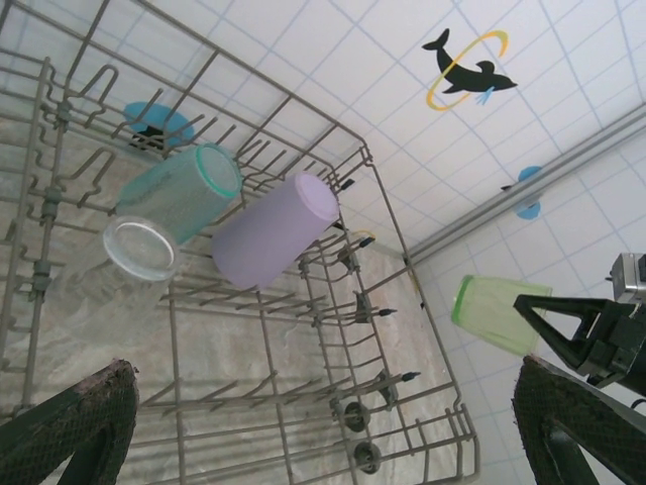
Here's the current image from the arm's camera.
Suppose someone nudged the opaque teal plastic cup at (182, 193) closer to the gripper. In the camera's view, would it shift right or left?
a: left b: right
b
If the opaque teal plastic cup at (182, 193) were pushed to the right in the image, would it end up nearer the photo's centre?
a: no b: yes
b
